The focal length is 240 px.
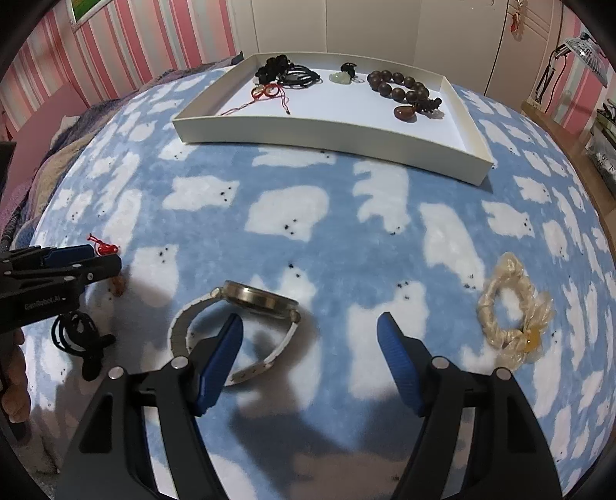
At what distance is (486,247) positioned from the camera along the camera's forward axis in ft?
0.512

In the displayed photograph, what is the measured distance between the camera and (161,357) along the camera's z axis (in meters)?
0.127

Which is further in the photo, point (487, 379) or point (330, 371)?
point (330, 371)

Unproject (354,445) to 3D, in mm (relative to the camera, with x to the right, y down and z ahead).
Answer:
(26, 111, 101)

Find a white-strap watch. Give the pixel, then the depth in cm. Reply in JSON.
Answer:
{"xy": [246, 303], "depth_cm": 11.1}

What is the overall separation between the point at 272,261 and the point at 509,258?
0.173 m

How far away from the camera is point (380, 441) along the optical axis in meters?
0.101

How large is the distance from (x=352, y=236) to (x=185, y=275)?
0.402ft

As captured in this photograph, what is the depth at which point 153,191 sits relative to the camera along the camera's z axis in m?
0.195

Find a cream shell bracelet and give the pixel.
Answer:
(512, 307)

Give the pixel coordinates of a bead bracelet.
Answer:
[400,87]

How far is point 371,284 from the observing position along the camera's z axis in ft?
0.484

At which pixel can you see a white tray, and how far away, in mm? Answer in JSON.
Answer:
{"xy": [319, 134], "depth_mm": 190}

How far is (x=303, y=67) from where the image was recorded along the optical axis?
0.289 m

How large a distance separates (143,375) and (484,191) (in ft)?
0.950

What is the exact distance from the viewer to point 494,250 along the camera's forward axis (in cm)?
15.5

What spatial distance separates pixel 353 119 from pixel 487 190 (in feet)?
0.539

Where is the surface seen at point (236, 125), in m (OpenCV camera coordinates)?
(-0.068, -0.122, 0.196)

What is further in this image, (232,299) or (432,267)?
(432,267)

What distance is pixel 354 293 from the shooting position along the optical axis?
145 millimetres

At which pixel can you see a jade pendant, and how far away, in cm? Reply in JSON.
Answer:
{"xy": [341, 78], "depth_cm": 27.6}
